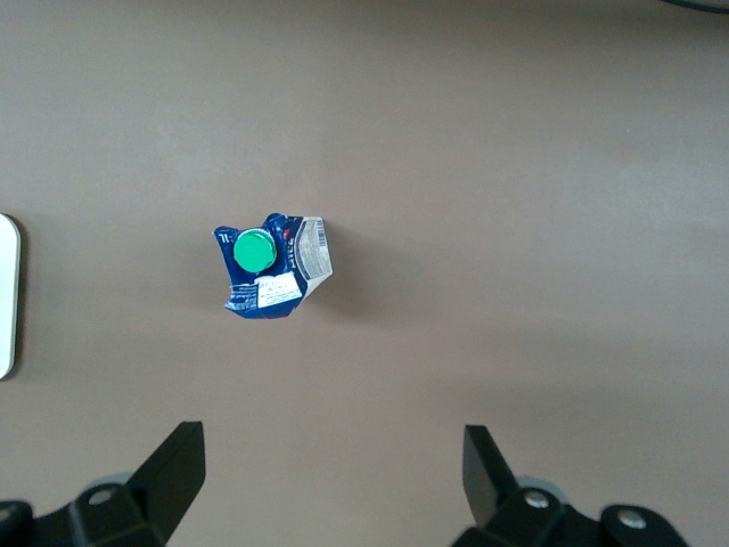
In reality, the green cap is 34 millimeters wide.
